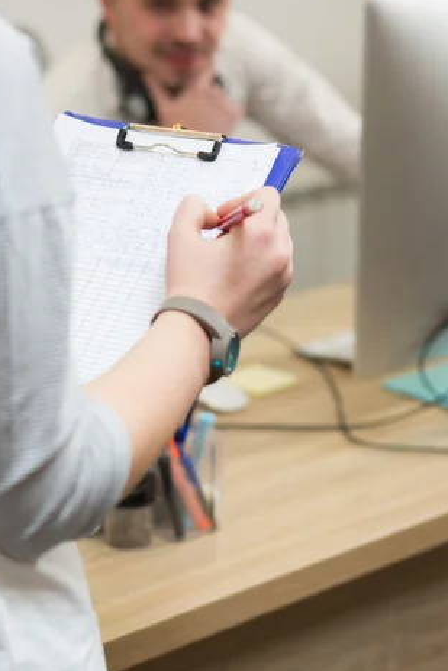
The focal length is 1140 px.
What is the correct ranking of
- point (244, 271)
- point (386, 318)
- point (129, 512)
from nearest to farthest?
1. point (244, 271)
2. point (129, 512)
3. point (386, 318)

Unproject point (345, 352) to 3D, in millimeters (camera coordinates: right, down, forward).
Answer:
(168, 24, 1585)

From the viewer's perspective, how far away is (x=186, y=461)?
3.72 feet

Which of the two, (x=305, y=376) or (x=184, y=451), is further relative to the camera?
(x=305, y=376)

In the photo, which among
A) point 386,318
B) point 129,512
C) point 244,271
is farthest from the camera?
point 386,318

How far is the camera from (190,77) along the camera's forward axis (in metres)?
2.30

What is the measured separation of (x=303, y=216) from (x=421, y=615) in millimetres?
2085

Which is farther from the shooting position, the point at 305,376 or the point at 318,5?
the point at 318,5

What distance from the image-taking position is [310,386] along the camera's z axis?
1.50 metres

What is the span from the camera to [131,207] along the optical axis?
874mm

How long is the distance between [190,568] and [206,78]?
4.82 feet

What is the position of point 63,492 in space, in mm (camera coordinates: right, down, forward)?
(-88, 86, 623)

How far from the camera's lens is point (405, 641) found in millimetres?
1234

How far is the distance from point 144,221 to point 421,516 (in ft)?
1.55

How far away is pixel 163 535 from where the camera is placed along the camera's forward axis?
3.64ft

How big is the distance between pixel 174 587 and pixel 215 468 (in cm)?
17

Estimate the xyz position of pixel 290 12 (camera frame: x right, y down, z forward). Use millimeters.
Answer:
(175, -848, 3013)

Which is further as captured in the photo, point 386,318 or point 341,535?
point 386,318

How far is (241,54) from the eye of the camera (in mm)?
2476

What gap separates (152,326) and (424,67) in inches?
24.3

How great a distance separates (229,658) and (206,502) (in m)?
0.15

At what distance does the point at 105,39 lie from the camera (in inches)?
94.8

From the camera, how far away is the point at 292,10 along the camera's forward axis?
9.89 feet
